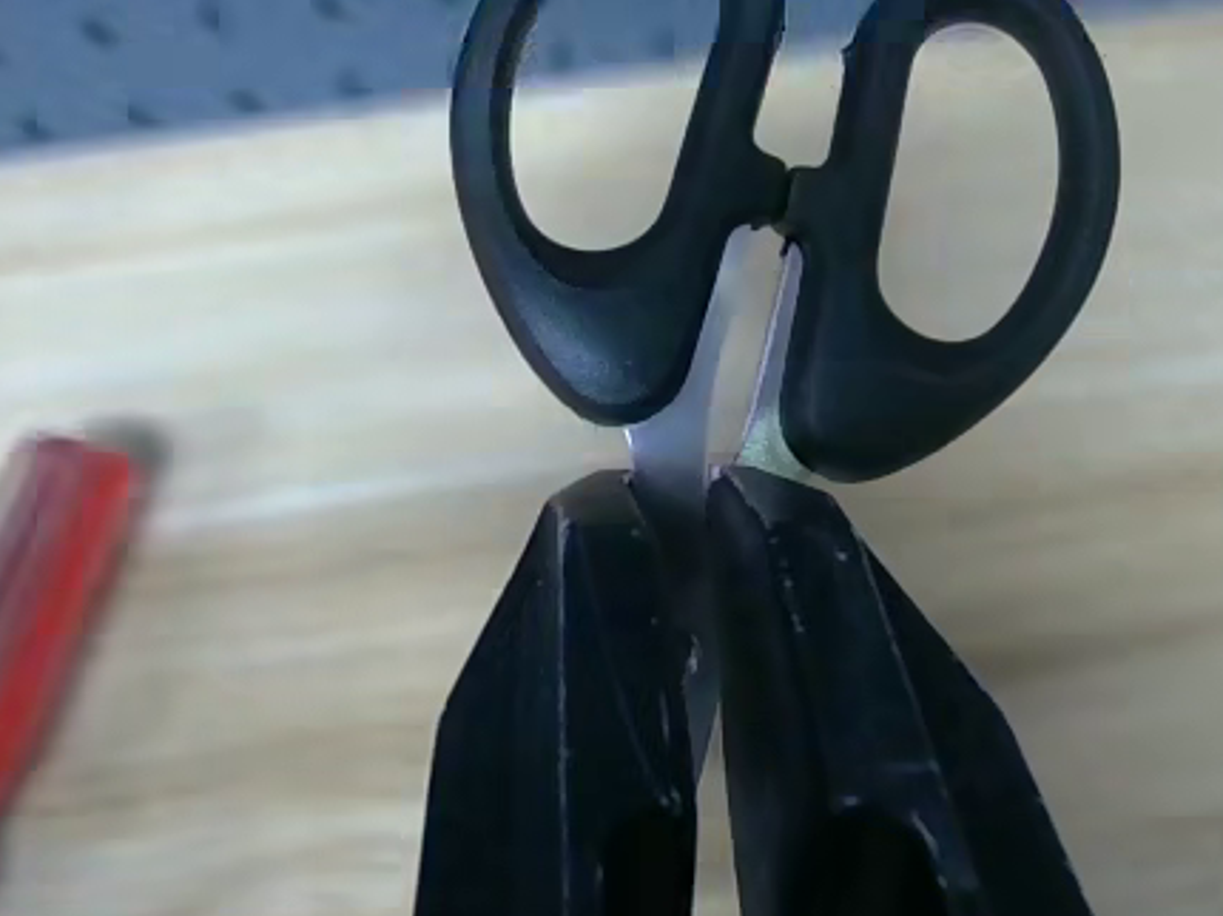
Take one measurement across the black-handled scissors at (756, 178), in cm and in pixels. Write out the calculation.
Physical span ≈ 5.7 cm
Edge pixels: (454, 96), (1096, 272)
Span in the image = √((1096 − 454)² + (272 − 96)²) = 666 px
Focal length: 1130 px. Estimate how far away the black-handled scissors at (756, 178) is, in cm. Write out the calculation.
Distance from the camera = focal length × physical span ÷ span in the image = 1130 × 5.7 ÷ 666 = 9.7 cm
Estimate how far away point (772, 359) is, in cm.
9.6
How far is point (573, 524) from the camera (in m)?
0.088
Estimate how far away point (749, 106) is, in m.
0.096
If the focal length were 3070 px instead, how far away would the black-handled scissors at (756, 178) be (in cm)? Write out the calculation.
Distance from the camera = focal length × physical span ÷ span in the image = 3070 × 5.7 ÷ 666 = 26.3 cm
